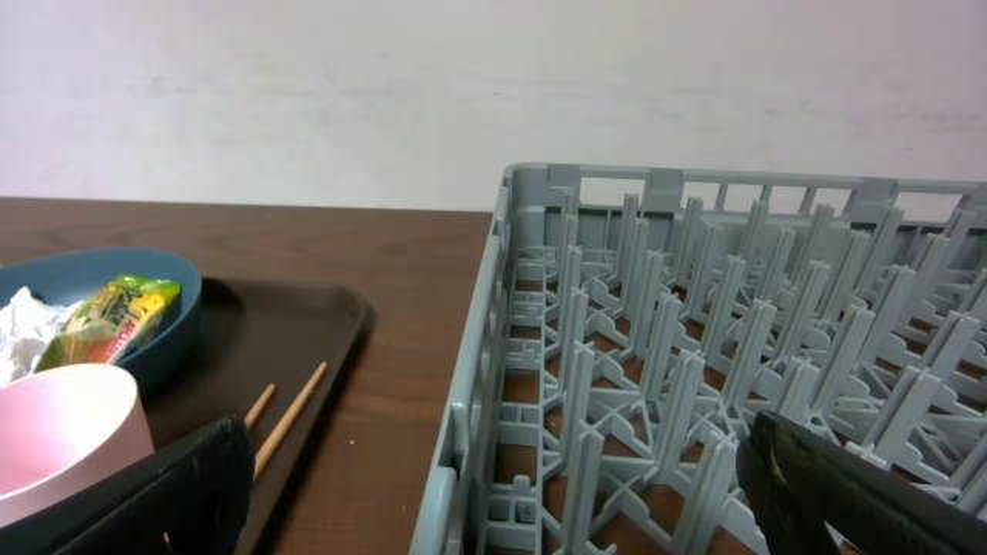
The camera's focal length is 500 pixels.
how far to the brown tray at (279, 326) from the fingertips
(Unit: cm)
About 35.7 centimetres.
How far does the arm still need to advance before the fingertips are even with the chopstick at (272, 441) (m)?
About 0.158 metres.
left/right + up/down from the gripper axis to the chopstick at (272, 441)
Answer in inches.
Left by 5.2 inches and down by 5.7 inches.
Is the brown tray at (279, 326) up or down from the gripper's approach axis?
Down.
